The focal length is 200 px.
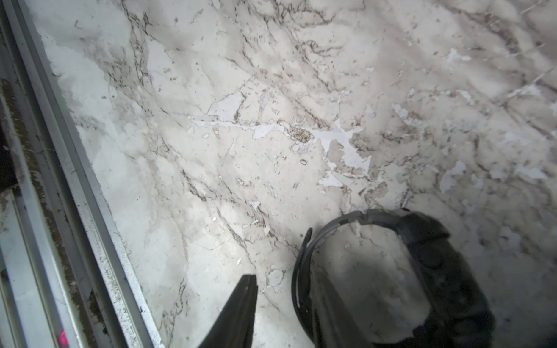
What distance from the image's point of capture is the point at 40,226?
0.16 m

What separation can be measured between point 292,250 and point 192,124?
0.12 m

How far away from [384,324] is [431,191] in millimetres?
81

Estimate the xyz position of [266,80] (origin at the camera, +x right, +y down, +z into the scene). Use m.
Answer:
(-0.010, -0.068, 0.156)

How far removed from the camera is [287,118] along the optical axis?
0.488 ft

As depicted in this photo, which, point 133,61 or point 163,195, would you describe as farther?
point 133,61

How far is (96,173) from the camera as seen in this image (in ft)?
0.54

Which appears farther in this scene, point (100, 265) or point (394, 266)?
point (100, 265)

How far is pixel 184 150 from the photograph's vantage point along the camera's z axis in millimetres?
156

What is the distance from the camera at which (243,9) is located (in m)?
0.17

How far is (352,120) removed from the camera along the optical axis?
0.14 metres

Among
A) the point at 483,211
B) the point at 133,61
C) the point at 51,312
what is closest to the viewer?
the point at 483,211

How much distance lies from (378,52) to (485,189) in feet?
0.36

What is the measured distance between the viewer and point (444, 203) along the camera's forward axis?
126mm

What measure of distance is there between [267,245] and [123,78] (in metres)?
0.18

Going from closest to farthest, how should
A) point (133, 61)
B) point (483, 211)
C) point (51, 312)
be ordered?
point (483, 211) < point (51, 312) < point (133, 61)

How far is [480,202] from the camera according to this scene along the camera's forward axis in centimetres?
12.3

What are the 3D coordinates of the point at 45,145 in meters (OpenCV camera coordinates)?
(-0.229, -0.027, 0.194)

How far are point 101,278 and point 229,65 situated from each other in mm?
195

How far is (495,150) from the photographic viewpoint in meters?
0.13

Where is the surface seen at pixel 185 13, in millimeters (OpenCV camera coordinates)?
(-83, -134, 177)

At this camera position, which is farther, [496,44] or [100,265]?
[100,265]
